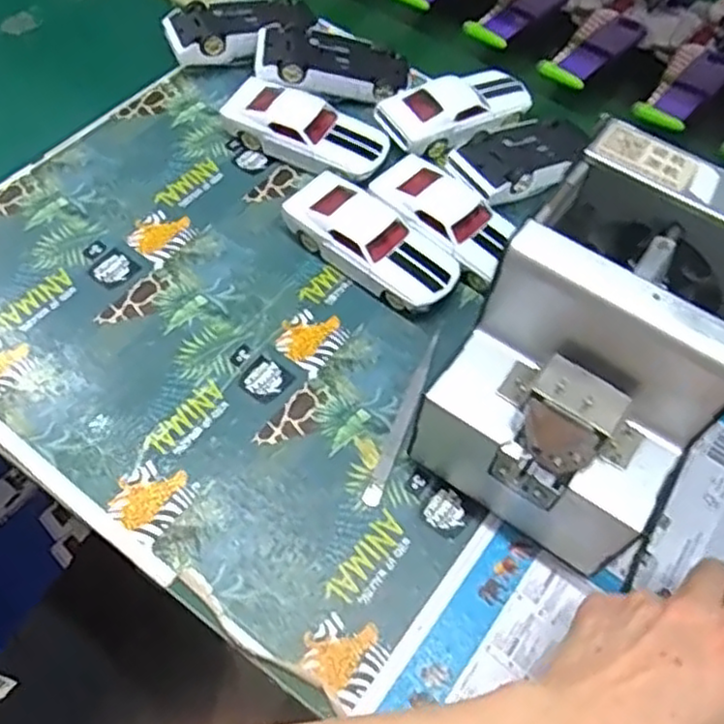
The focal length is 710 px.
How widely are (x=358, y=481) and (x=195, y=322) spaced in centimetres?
15.7

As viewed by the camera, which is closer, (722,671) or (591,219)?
(722,671)

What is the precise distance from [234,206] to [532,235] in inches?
10.58

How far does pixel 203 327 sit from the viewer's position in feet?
1.547

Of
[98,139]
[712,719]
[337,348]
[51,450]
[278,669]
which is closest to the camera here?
[712,719]

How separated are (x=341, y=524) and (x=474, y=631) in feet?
0.305

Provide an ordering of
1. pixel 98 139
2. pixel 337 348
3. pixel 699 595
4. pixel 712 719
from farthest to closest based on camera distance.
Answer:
pixel 98 139
pixel 337 348
pixel 699 595
pixel 712 719

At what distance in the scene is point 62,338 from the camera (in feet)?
1.524

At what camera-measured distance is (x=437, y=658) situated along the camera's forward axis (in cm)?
37.1

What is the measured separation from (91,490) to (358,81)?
1.227 feet

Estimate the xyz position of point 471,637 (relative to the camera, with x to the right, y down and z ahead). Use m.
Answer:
(0.059, 0.148, 0.378)

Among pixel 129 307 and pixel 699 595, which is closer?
pixel 699 595

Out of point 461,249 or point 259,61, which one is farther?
point 259,61

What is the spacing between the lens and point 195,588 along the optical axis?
0.384 meters

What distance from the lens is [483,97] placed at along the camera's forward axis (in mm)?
565

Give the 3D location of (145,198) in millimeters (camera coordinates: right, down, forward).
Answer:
(-163, -123, 530)

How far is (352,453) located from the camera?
1.408 ft

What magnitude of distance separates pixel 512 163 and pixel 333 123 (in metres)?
0.141

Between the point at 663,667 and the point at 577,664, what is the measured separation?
35mm

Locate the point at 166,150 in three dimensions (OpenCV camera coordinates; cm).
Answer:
(-15.4, -16.7, 55.6)

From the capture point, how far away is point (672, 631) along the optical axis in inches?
12.15

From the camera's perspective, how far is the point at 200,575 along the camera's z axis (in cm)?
38.8

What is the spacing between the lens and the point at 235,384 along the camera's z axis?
45.1cm
